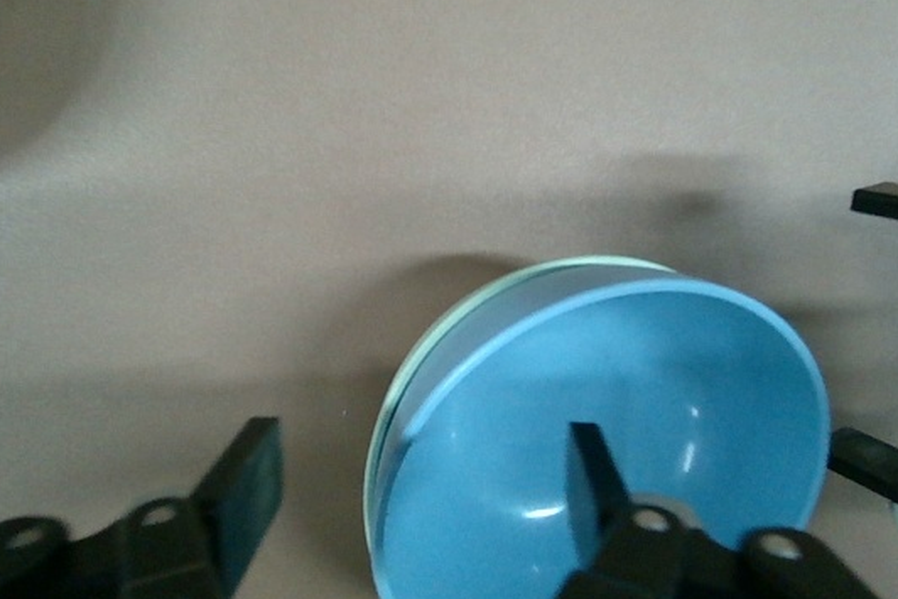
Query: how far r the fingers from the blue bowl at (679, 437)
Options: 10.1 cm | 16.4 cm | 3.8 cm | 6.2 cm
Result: 10.1 cm
